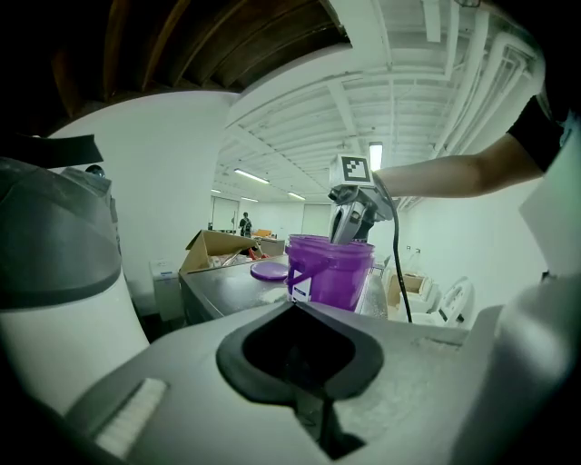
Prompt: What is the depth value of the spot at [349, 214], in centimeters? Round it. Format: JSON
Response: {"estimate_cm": 24}

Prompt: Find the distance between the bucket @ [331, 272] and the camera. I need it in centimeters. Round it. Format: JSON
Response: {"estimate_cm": 19}

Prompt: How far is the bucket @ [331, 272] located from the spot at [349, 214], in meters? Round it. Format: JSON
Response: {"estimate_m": 0.12}

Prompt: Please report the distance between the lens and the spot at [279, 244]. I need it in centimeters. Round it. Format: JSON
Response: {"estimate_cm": 356}

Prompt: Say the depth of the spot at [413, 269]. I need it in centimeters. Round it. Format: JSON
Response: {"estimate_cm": 267}

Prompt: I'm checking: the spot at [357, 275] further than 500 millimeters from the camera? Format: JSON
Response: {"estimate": false}

